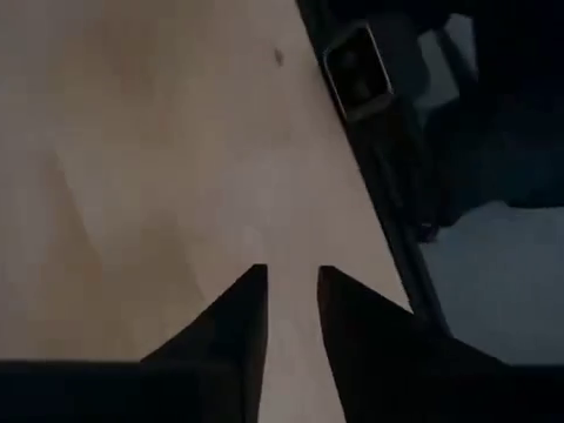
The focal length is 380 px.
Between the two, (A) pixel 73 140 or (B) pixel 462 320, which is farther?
(B) pixel 462 320

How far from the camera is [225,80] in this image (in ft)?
0.716

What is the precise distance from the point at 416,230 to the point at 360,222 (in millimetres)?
41

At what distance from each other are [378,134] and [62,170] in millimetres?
181

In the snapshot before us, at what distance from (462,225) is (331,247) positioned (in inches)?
3.71

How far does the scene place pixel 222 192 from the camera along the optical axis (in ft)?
0.713

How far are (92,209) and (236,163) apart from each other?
83 mm

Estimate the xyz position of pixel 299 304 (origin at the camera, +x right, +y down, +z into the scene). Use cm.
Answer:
(1.0, 5.7, 23.2)

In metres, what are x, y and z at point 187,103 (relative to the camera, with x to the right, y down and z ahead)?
(-0.054, -0.061, 0.211)

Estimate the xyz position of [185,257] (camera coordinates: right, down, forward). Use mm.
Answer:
(-55, 26, 211)

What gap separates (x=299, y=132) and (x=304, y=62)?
4.2 cm

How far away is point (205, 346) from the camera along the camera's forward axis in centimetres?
6.0

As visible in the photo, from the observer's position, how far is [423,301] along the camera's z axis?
0.261 metres

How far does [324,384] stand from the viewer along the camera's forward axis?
0.236 m

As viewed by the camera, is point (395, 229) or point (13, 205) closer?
point (13, 205)

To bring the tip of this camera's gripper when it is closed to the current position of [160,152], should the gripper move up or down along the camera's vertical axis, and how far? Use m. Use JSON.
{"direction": "up", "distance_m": 0.053}

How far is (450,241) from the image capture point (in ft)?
0.867

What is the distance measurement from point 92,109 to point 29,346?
0.127 meters

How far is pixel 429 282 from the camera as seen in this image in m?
0.262

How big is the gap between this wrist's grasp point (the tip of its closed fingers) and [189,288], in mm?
118

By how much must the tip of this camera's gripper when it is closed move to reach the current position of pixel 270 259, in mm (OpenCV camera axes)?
(-9, 8, 117)

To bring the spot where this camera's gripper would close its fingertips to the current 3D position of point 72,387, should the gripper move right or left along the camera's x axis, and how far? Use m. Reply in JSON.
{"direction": "left", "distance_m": 0.021}

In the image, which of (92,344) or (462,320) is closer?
(92,344)

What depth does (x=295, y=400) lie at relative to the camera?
0.229 metres

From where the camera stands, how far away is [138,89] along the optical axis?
20.4 cm
